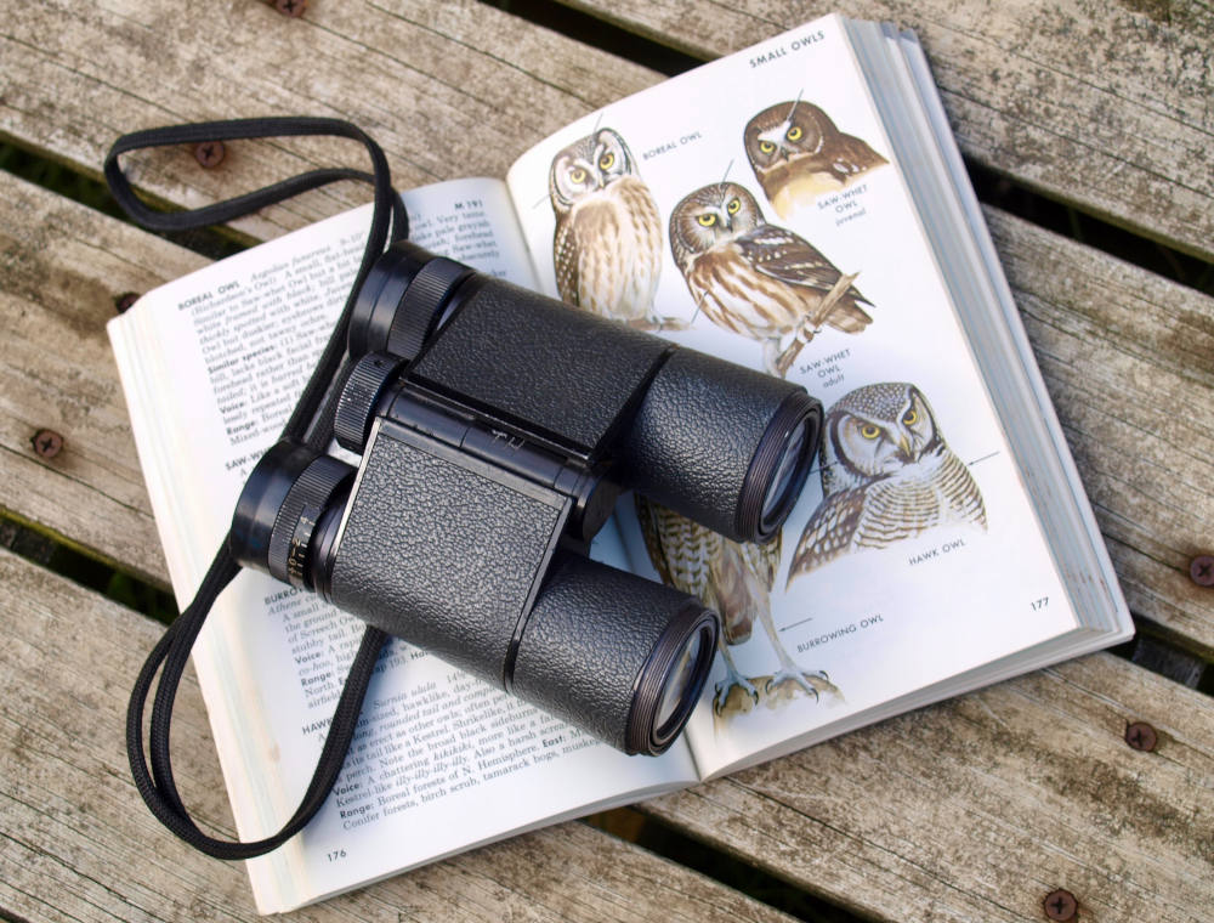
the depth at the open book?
The open book is at a depth of 47 centimeters.
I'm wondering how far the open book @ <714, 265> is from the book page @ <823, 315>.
The Euclidean distance from the book page @ <823, 315> to the open book @ <714, 265> measures 3 centimeters.
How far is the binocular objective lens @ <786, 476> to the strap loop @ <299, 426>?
The straight-line distance between the binocular objective lens @ <786, 476> and the strap loop @ <299, 426> is 14 centimeters.
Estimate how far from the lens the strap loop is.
As far as I can tell, the strap loop is 46 centimeters from the camera.
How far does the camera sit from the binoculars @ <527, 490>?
Relative to the camera, the binoculars @ <527, 490> sit at a depth of 42 centimeters.
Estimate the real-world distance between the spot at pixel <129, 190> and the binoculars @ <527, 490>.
distance from the spot at pixel <129, 190> to the binoculars @ <527, 490> is roughly 17 centimeters
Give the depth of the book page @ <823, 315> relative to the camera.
From where the picture was taken, the book page @ <823, 315> is about 46 centimeters away.
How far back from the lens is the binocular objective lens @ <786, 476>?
Seen from the camera, the binocular objective lens @ <786, 476> lies at a depth of 44 centimeters.
